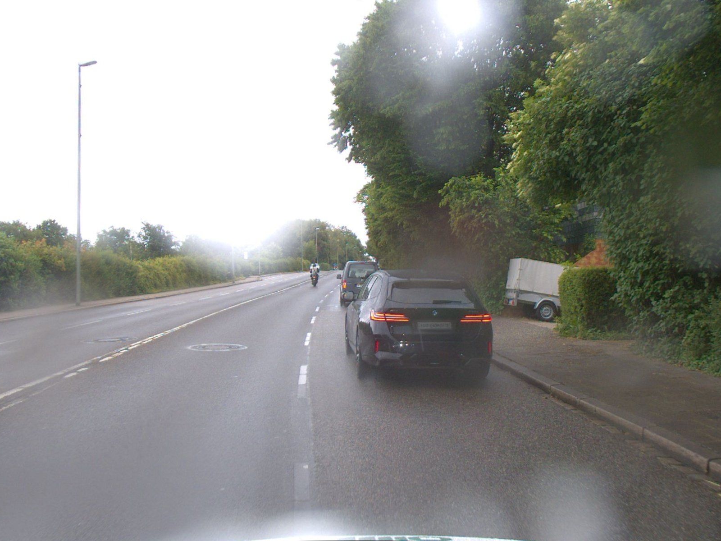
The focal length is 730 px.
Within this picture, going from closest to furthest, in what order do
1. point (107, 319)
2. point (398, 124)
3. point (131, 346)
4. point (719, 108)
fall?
1. point (719, 108)
2. point (131, 346)
3. point (107, 319)
4. point (398, 124)

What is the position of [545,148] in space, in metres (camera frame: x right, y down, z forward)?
(3.06, -1.93, 12.04)

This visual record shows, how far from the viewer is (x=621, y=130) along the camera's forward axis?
10813mm

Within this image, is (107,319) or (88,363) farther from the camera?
(107,319)

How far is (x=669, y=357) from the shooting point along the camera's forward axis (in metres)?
10.8

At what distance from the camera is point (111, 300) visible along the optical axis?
120ft

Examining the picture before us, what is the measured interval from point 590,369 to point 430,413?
8.56ft

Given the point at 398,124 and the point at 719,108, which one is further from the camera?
the point at 398,124

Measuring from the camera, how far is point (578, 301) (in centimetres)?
1516

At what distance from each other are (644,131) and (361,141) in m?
24.0

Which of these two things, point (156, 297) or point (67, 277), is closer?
point (67, 277)

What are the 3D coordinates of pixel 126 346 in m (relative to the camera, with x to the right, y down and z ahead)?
(-4.52, 1.40, 14.04)

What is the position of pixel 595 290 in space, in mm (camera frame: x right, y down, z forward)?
(4721, 387, 14670)

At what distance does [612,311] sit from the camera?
1472 centimetres

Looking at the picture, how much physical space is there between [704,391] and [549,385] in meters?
1.84

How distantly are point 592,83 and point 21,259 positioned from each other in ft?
79.6

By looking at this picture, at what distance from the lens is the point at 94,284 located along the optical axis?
1467 inches

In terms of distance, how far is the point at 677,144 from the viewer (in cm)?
1134

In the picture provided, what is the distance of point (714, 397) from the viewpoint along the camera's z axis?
7977 millimetres

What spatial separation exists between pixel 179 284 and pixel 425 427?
46.6 metres

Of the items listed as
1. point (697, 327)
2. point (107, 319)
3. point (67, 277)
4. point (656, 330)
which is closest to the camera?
point (697, 327)

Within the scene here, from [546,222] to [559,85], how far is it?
40.3 ft

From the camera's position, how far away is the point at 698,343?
1008 centimetres
